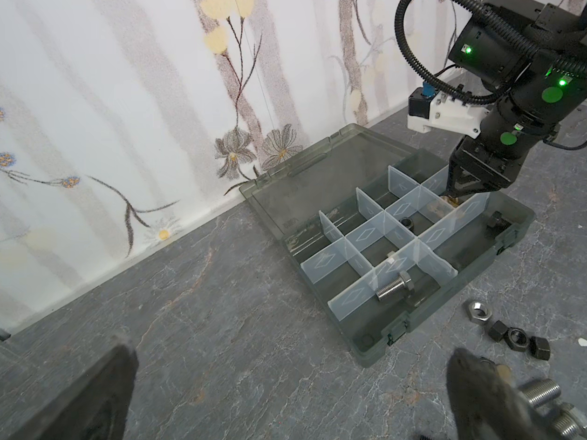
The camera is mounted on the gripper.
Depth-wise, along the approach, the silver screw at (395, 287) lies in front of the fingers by 24.5 cm.
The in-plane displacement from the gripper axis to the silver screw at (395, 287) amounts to 14.2 cm to the right and 21.6 cm down.
